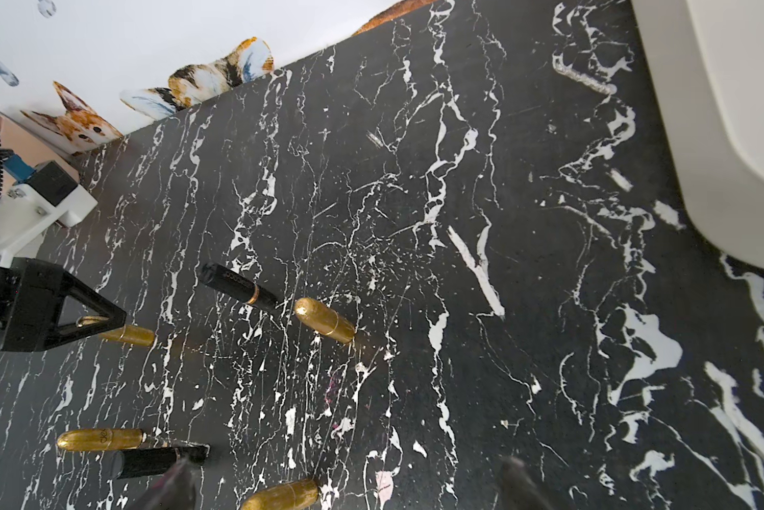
lateral offset of the cream plastic tray at <723, 185> from the gripper fingers?
A: right: 18.1 cm
B: left: 18.1 cm
A
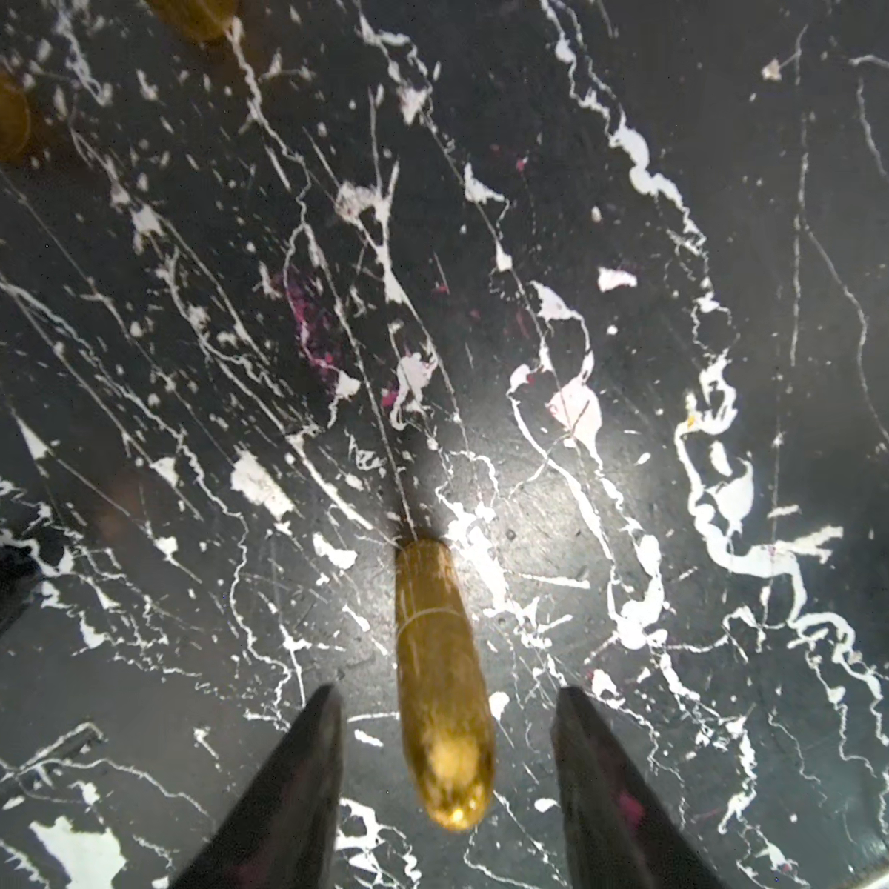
lateral offset of the gold lipstick from the gripper fingers?
left: 0.3 cm
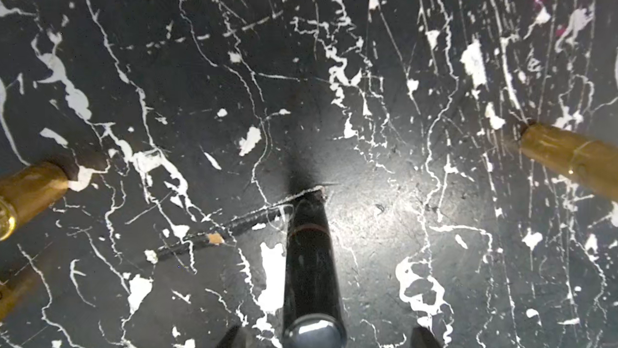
lateral offset of the black lipstick at <312, 275> from the gripper fingers?
left: 0.7 cm
